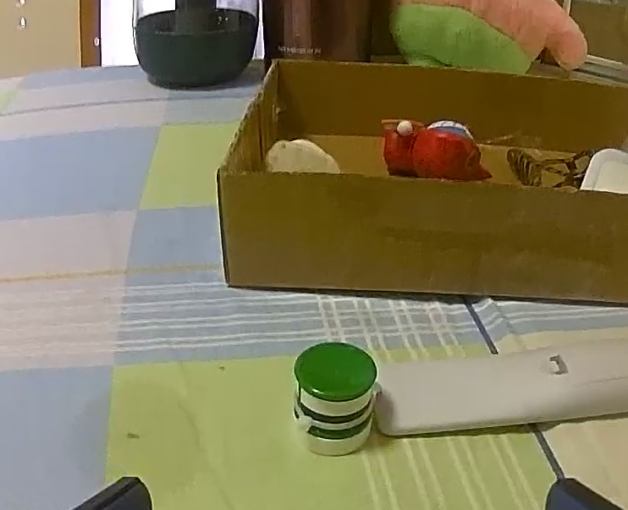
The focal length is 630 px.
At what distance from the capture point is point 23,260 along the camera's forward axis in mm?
341

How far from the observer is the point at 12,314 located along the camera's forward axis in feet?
0.982

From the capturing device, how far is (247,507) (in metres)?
0.209

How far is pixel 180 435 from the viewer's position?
0.237m

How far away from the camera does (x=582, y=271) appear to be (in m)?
0.300

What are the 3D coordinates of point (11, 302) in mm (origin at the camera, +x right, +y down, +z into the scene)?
(-160, 21, 306)

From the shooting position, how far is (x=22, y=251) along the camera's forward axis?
13.68 inches

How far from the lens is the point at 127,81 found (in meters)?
0.617

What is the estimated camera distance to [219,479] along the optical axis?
22.1cm

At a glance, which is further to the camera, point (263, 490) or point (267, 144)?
point (267, 144)

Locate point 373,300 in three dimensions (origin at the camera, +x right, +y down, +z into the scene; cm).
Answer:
(3.0, 2.3, 31.8)

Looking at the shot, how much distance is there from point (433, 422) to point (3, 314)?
0.220 m

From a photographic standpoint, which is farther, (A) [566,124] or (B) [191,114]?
(B) [191,114]

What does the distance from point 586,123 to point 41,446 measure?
1.464 ft

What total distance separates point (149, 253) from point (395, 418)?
0.584 ft

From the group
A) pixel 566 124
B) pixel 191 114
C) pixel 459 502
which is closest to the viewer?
pixel 459 502

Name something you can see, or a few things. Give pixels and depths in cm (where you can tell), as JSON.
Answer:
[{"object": "flat white case", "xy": [537, 382], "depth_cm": 24.6}, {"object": "red toy", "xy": [436, 150], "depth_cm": 39.1}, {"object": "small green-capped jar", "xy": [334, 399], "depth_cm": 21.9}, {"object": "glass jar", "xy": [196, 10]}]

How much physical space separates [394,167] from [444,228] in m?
0.138
